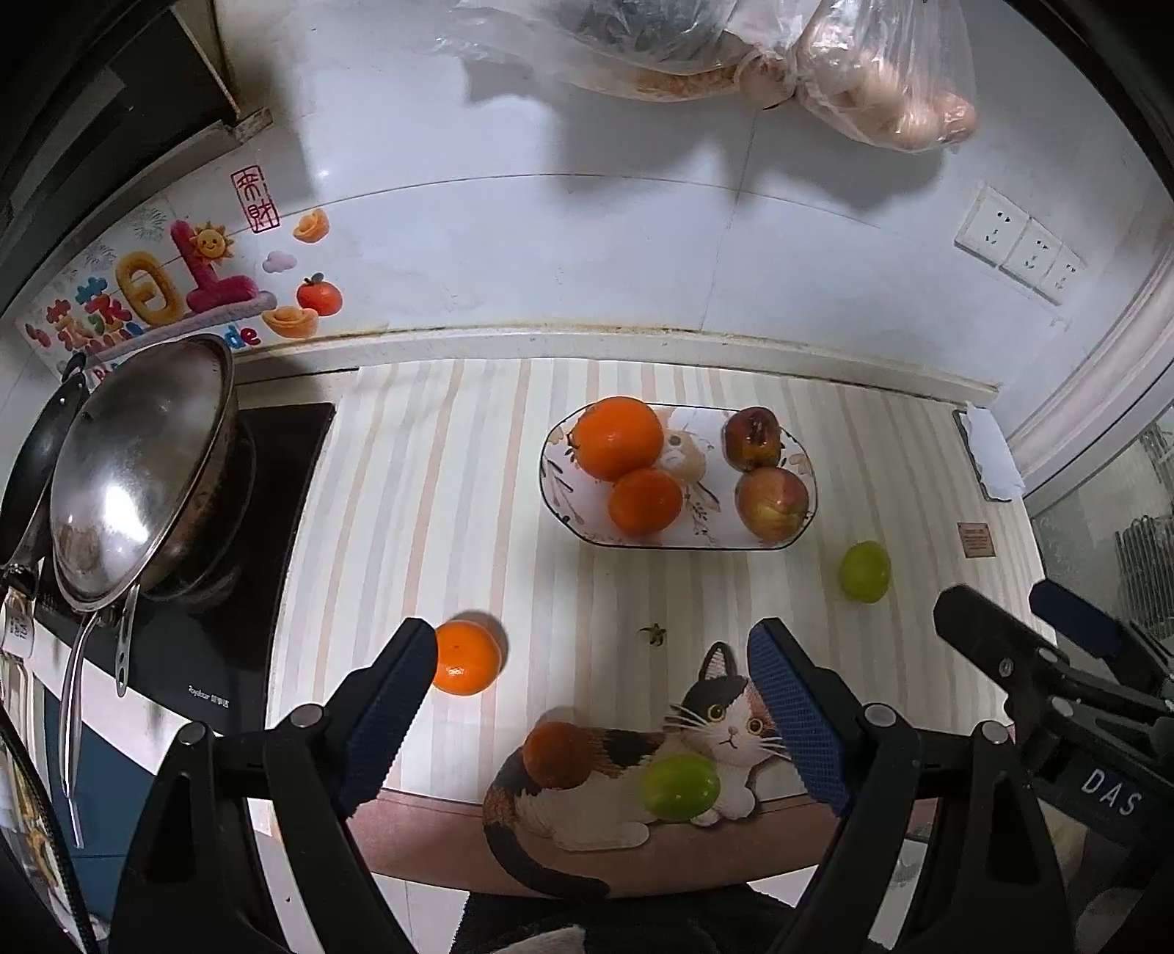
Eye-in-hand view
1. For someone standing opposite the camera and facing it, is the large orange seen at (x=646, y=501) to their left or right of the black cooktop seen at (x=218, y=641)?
Left
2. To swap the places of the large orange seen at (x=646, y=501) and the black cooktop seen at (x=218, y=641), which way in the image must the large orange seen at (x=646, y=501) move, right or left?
Left
